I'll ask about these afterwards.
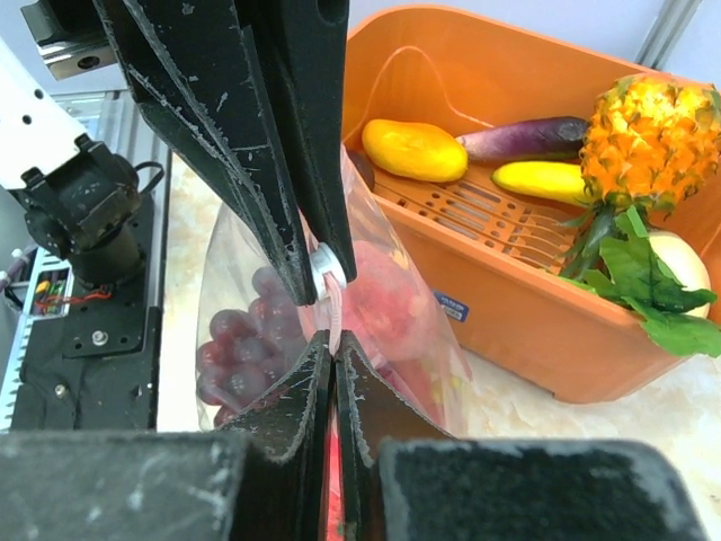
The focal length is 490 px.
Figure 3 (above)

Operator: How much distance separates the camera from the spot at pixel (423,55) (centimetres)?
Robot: About 52.6 centimetres from the camera.
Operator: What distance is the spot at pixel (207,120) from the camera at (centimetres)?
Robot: The camera is 10.0 centimetres from the spot at pixel (207,120).
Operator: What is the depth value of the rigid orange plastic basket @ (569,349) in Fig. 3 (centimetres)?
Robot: The depth is 34.6 centimetres.
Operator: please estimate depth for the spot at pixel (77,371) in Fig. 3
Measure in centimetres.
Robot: That's 42.5 centimetres.
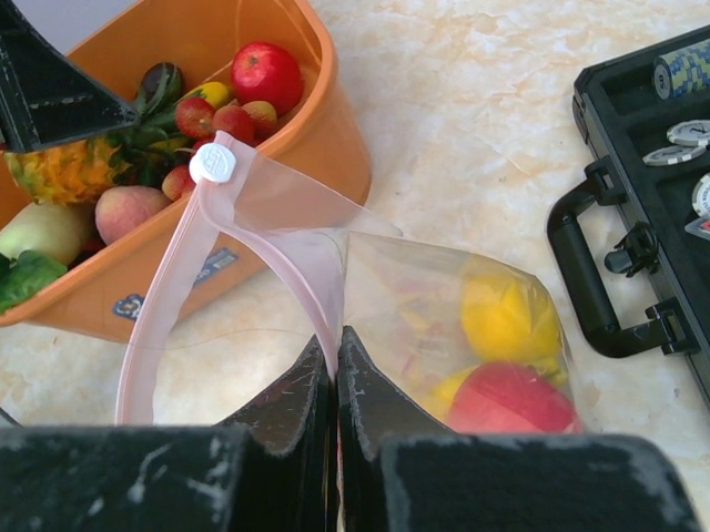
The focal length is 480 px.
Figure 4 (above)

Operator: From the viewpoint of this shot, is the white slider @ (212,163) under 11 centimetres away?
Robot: no
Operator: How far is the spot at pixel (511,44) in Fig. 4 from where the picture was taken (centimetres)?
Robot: Around 50.8 centimetres.
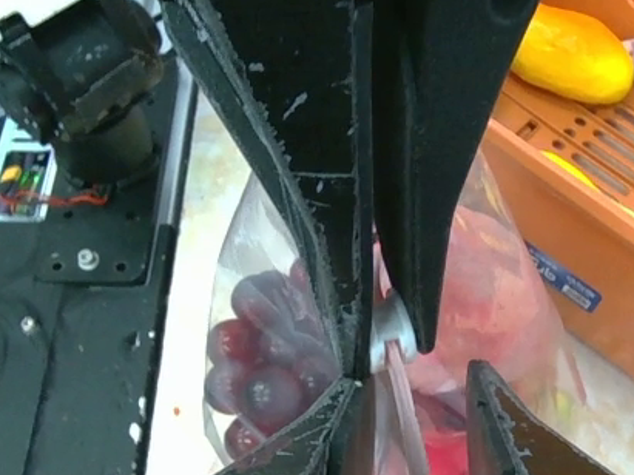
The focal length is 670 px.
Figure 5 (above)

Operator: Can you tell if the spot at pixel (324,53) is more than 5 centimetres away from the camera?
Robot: yes
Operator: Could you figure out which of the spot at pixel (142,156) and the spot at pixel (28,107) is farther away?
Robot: The spot at pixel (142,156), I'd say.
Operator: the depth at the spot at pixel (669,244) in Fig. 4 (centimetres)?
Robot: Looks like 33.1 centimetres.
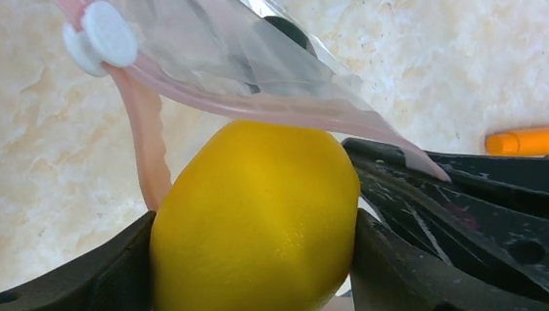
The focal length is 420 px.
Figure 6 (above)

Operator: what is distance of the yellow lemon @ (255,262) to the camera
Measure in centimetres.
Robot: Somewhere near 11.1 centimetres.
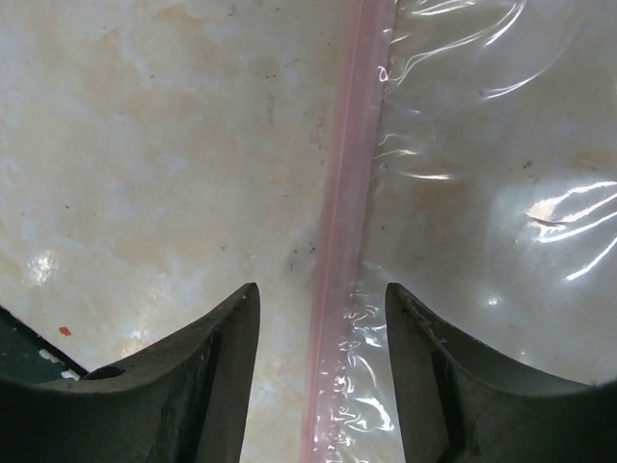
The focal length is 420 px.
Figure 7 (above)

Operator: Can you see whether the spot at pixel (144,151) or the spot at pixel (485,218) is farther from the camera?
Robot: The spot at pixel (144,151) lies farther out.
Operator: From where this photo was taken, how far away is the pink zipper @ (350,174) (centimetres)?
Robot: Roughly 15.4 centimetres from the viewpoint.
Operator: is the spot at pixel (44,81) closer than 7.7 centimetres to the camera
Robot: no
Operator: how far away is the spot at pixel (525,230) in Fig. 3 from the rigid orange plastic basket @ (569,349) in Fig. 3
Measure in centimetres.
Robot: I get 20.1 centimetres.
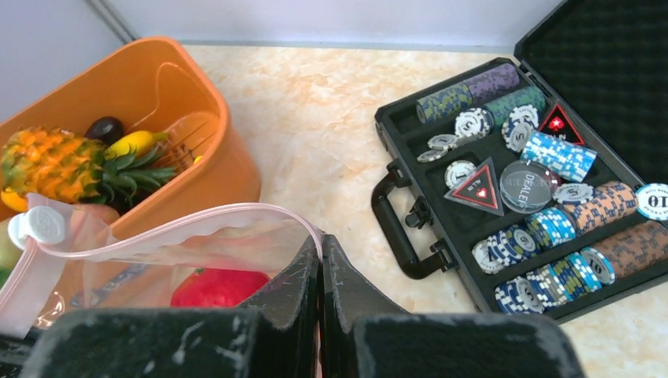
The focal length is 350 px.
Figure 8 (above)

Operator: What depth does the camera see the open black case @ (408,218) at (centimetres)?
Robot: Somewhere near 44.1 centimetres.
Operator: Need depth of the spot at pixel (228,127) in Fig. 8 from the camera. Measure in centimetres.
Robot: Approximately 38.9 centimetres.
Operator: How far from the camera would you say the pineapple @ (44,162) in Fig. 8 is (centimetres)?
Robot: It's 40.6 centimetres away.
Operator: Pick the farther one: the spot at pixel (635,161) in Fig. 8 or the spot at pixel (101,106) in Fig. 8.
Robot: The spot at pixel (101,106) in Fig. 8, I'd say.
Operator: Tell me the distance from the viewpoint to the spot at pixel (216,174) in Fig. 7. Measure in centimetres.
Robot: Somewhere near 17.2 centimetres.
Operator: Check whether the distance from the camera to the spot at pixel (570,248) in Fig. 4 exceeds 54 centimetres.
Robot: no
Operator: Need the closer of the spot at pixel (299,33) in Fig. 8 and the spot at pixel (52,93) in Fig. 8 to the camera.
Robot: The spot at pixel (52,93) in Fig. 8 is nearer the lens.
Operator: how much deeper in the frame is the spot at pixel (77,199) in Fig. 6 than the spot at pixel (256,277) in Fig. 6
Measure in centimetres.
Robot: About 22.4 centimetres.
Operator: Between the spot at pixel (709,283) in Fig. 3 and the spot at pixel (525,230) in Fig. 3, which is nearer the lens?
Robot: That's the spot at pixel (709,283) in Fig. 3.
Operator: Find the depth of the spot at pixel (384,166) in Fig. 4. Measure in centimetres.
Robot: Roughly 50.5 centimetres.
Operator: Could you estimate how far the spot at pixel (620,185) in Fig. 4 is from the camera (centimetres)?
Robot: About 35.9 centimetres.
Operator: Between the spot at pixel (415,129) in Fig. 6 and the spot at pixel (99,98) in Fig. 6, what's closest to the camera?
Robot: The spot at pixel (99,98) in Fig. 6 is closer.
